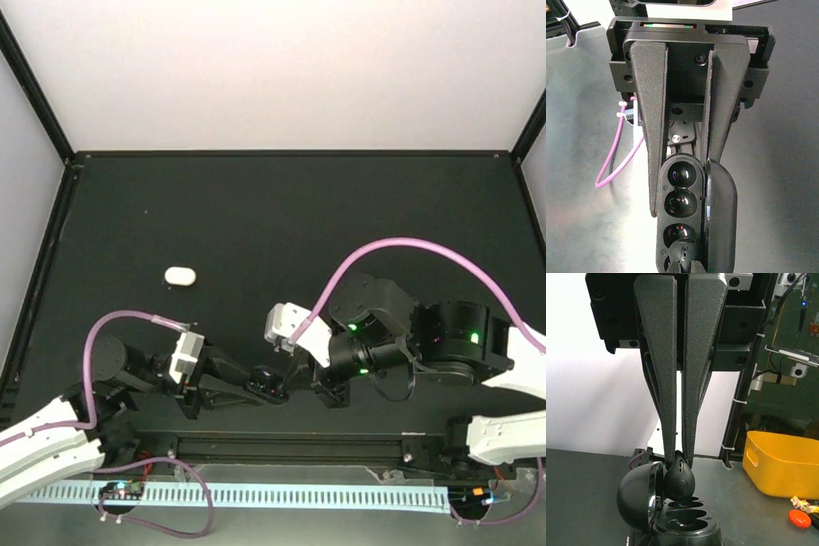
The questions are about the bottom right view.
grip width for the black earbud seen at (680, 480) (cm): 1.5
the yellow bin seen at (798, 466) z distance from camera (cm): 60.7
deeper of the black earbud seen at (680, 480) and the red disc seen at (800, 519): red disc
